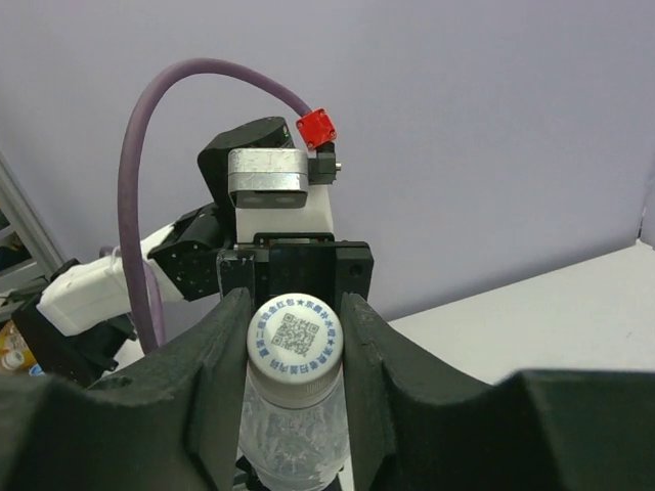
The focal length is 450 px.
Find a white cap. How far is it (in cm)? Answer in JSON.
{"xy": [293, 332], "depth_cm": 12.9}
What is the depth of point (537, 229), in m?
0.831
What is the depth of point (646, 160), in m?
0.796
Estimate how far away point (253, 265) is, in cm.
25.5
